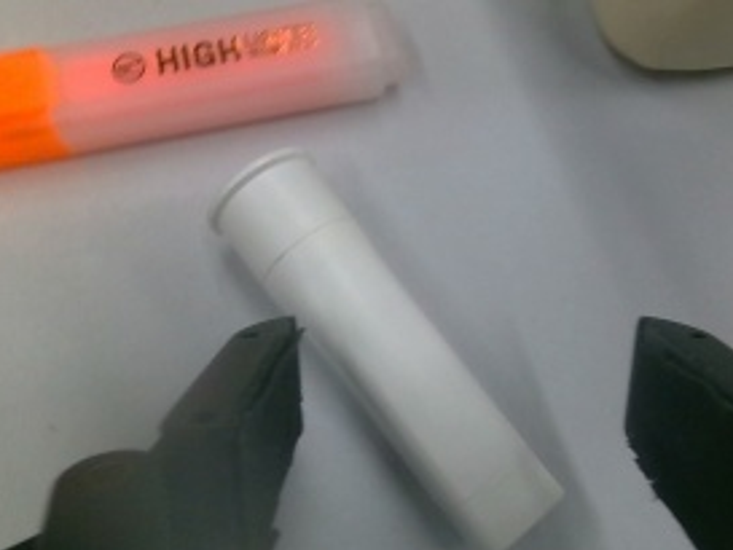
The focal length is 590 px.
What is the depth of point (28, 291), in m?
0.129
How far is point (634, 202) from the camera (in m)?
0.151
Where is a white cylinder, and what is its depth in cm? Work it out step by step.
Location: (285, 221)
Opposite edges: (243, 171), (530, 526)
Apparent span = √((530 - 243)² + (526 - 171)²) = 457 px
Actual span ≈ 8.7 cm
Depth = focal length · actual span / apparent span = 590 · 8.7 / 457 = 11.2 cm
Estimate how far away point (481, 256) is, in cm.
14.3
